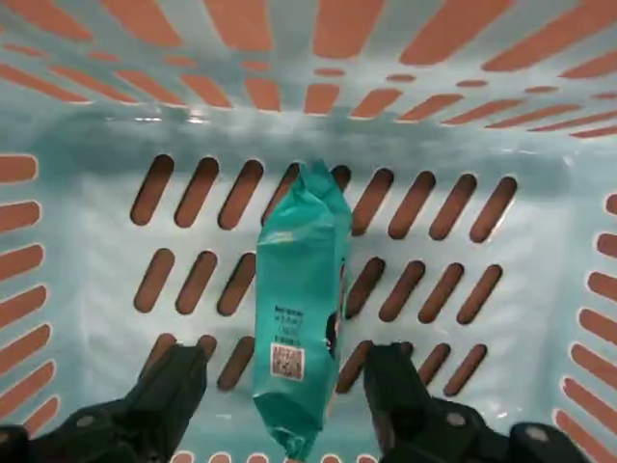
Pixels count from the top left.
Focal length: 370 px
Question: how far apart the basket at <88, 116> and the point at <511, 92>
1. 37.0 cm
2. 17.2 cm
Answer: 2

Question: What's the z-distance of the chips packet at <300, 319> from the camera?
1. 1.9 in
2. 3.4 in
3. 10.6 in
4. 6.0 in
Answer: 4

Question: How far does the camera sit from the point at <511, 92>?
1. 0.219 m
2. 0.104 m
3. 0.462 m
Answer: 2

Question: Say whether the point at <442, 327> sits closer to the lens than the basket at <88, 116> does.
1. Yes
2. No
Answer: 2

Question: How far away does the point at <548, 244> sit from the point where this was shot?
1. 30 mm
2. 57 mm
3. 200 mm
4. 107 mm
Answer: 3

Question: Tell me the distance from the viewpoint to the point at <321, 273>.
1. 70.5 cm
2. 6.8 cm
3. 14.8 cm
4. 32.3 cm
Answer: 3

